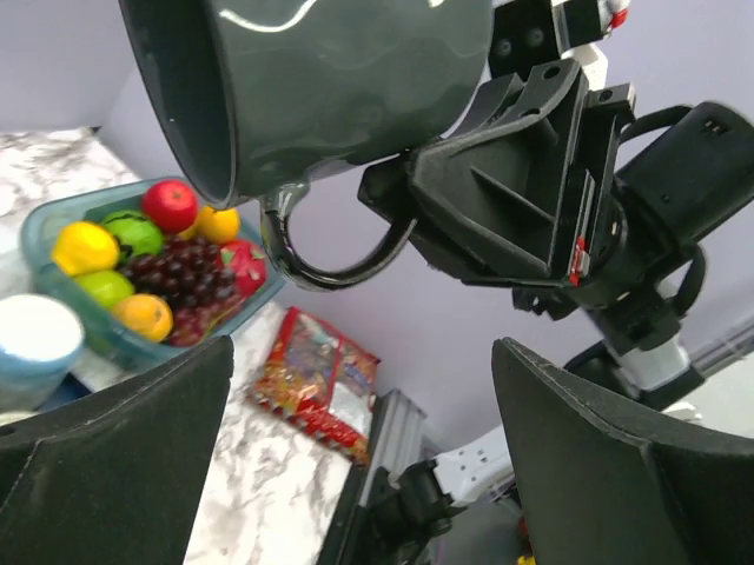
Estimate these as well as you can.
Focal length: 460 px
Of the two upright gridlines in a rule-of-thirds overlay, which one, right or left, is closer to the fruit bin seen at (124, 347)?
Answer: Left.
If the centre marker had to be moved to sit on the fruit bin seen at (124, 347), should the marker go left or right?
Answer: Left.
